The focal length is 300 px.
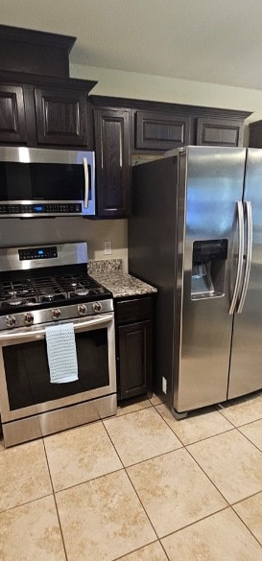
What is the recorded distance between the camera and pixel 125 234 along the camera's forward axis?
2.68 m

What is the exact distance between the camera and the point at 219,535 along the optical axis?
1.51 meters

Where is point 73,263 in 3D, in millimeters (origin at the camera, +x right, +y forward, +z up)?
(-467, 2424, 143)

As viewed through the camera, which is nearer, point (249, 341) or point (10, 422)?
point (10, 422)

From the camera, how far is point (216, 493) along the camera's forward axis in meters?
1.71

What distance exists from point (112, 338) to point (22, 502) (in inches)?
39.8

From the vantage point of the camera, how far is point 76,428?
216 centimetres

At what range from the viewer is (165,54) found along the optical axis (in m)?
2.17

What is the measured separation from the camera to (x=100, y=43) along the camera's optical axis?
200cm

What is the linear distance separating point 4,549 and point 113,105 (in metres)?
2.56

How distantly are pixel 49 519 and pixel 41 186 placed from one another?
1.85 m

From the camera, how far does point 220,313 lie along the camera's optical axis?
2.08 m

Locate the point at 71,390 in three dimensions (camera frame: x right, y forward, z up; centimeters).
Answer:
(-40, 206, -74)

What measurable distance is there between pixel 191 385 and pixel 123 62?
2464mm

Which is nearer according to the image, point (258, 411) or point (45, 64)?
point (45, 64)

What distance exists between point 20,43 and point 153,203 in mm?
1281

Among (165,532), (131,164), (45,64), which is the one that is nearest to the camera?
(165,532)

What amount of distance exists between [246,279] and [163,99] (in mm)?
1753

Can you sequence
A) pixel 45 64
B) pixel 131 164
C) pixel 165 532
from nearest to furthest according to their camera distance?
pixel 165 532
pixel 45 64
pixel 131 164

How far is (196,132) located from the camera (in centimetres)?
242

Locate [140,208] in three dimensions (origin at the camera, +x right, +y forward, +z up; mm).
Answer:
(69, 2285, 548)

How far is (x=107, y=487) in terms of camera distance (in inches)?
67.8
